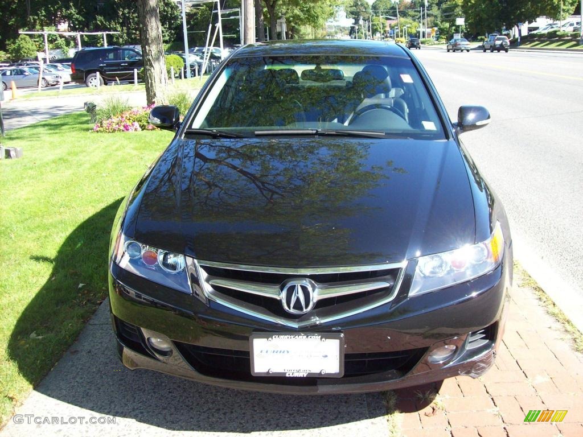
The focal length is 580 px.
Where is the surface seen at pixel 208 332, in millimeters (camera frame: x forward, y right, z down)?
(2406, -345, 476)

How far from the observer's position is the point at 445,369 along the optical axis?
2.48 meters

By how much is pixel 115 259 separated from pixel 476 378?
1758mm

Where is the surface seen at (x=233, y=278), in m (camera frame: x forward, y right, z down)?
(2.41, -0.24, 0.25)

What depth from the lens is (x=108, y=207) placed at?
608 cm

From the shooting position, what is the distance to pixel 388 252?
2381mm

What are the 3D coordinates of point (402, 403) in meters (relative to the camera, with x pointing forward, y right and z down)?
(2.84, 0.55, 0.91)

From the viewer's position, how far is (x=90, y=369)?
3.20m

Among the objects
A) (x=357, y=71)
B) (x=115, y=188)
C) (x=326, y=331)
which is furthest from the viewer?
(x=115, y=188)

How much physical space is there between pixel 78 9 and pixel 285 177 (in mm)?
61884

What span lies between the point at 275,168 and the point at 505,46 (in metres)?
55.8

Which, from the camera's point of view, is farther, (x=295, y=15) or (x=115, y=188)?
(x=295, y=15)

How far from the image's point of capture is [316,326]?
7.63 ft

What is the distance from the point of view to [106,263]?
4605 mm

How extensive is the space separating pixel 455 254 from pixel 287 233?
0.72 metres

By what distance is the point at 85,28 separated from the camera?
190 ft

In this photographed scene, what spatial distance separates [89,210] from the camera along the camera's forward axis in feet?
19.7

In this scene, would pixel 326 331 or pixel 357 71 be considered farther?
pixel 357 71

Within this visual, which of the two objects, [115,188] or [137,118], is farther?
[137,118]

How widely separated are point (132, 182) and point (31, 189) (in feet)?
3.93

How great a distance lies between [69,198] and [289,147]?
3.99 metres

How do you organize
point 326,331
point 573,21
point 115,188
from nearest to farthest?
point 326,331
point 115,188
point 573,21

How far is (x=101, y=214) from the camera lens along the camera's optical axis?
5.89 meters
